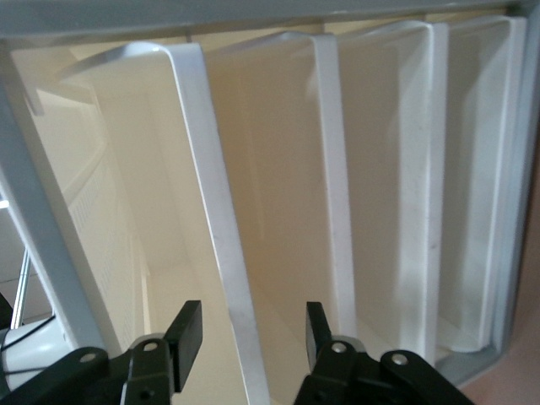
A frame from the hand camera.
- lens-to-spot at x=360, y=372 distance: 4.3 in
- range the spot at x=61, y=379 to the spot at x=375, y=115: 7.5 in
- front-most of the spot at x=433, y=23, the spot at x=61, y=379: The spot at x=61, y=379
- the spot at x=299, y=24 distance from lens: 5.7 in
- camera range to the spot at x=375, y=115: 7.7 in
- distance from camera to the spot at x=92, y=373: 4.0 in
